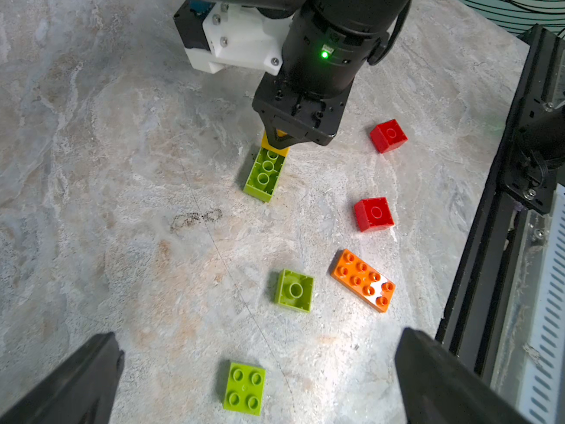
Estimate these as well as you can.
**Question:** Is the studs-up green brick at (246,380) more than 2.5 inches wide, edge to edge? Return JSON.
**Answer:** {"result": false}

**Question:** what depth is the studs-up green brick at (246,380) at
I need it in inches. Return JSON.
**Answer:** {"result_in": 10.2}

